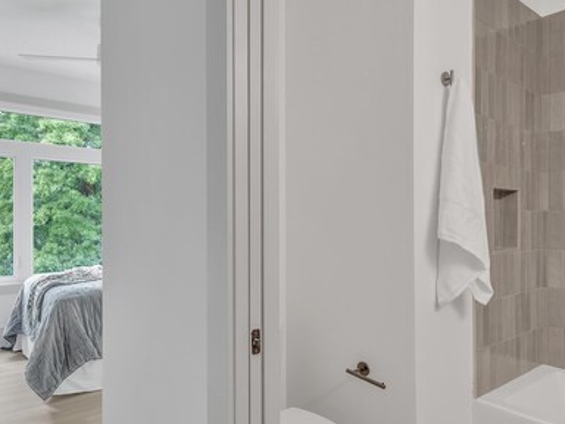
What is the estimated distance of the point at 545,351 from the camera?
2.57 meters

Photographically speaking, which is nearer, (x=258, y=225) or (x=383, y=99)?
(x=258, y=225)

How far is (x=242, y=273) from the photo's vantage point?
103 centimetres

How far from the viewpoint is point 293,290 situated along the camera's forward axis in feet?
7.23

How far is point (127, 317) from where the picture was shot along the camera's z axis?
59.4 inches

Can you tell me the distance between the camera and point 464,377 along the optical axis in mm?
1992

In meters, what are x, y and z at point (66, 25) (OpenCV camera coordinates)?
(-1.64, -1.41, 3.51)

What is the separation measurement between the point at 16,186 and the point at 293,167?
3.36 m

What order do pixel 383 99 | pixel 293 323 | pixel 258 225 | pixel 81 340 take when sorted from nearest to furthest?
pixel 258 225, pixel 383 99, pixel 293 323, pixel 81 340

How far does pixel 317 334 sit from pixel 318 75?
44.2 inches

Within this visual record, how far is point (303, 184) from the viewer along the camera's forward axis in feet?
7.06

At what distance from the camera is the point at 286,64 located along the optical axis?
2.20 metres

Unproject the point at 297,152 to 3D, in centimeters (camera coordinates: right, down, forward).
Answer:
(6, -27, 217)

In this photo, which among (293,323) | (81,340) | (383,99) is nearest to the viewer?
(383,99)

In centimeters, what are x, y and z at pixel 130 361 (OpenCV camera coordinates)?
(-49, 48, 148)

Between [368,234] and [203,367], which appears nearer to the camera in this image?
[203,367]

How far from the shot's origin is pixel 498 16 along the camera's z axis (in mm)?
2200

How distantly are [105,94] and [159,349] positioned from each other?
950mm

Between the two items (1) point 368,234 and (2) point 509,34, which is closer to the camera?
(1) point 368,234

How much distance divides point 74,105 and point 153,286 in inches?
158

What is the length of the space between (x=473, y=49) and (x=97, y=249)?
4.25 m

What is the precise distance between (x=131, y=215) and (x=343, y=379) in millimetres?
1134

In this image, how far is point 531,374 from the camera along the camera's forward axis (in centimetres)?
244
